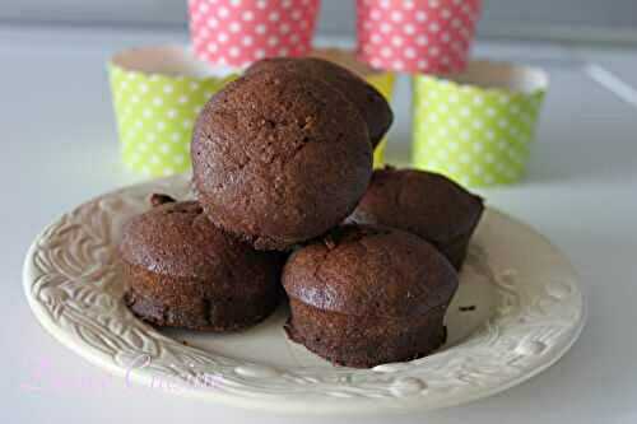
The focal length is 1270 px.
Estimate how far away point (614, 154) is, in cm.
70.9
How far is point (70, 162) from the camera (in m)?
0.66
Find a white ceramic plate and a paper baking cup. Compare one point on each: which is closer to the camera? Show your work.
White ceramic plate: at (280, 372), depth ~ 44.4 cm
Paper baking cup: at (478, 122), depth ~ 63.3 cm
Compare the depths: 44.4 < 63.3
Closer to the camera: white ceramic plate
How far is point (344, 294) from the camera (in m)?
0.46
